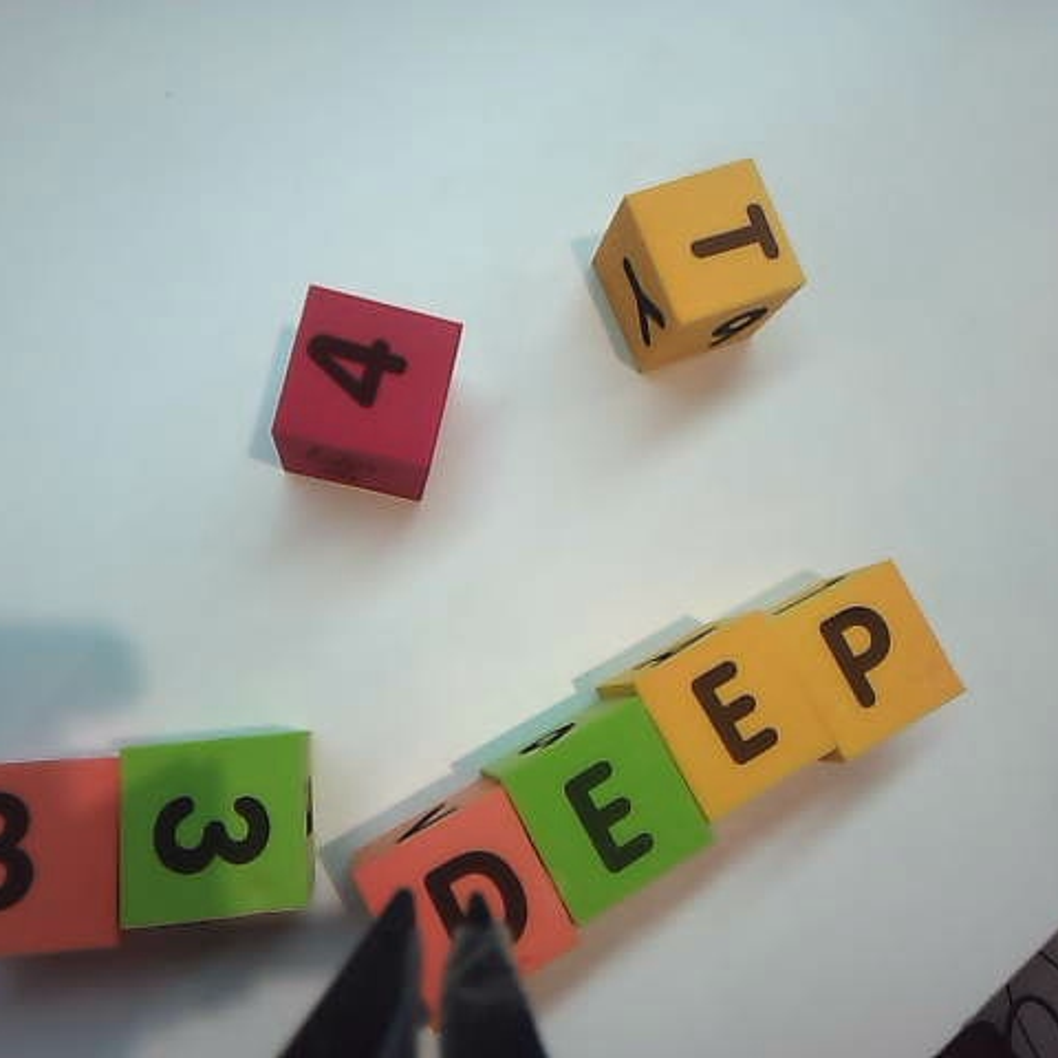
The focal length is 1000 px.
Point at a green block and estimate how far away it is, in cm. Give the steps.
Position in the image: (609, 810)
Opposite edges: (536, 844), (672, 762)
Apparent size = √((672 − 536)² + (844 − 762)²) = 159 px
Physical size ≈ 4.9 cm
Distance from the camera = focal length × physical size ÷ apparent size = 1000 × 4.9 ÷ 159 = 30.8 cm
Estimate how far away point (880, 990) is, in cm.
36.0
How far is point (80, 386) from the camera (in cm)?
35.1
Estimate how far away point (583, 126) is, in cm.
40.4
